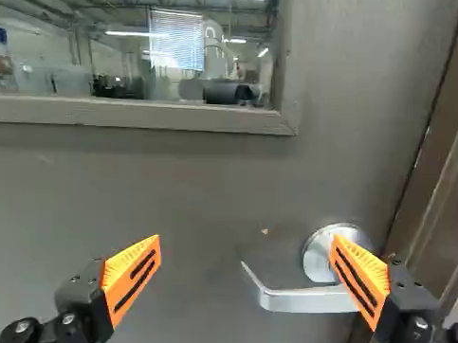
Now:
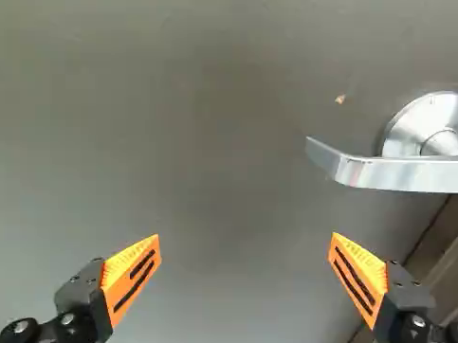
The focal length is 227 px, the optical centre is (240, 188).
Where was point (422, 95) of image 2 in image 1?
[327, 225]
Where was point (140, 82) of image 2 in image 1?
[102, 224]
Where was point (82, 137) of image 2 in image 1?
[48, 263]
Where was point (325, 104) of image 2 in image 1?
[254, 233]
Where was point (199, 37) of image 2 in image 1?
[150, 194]
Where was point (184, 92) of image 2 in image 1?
[139, 229]
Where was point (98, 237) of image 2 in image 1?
out of view
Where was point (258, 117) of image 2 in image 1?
[201, 243]
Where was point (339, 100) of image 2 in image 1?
[264, 232]
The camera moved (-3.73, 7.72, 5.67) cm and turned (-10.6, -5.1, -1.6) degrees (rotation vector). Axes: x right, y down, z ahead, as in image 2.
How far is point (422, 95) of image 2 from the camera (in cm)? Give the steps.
In image 1: (327, 225)
Lens distortion: small
Corrected for the turn = (327, 225) rotated by (10.6, 5.1, 1.6) degrees = (349, 186)
Parallax in y = 186 - 95 = 91 px
Pixels from centre = 186 - 188 = -2 px
Depth = (focal length × move down - pixels from centre × move ahead) / parallax = (227 × 7.72 - (-2) × 5.67) / 91 = (1752.44 - (-11.34)) / 91 = 1763.78 / 91 = 19.4 cm
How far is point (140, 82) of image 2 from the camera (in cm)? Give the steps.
In image 1: (102, 224)
Lens distortion: small
Corrected for the turn = (102, 224) rotated by (10.6, 5.1, 1.6) degrees = (129, 178)
Parallax in y = 178 - 82 = 96 px
Pixels from centre = 178 - 188 = -10 px
Depth = (focal length × move down - pixels from centre × move ahead) / parallax = (227 × 7.72 - (-10) × 5.67) / 96 = (1752.44 - (-56.7)) / 96 = 1809.14 / 96 = 18.8 cm
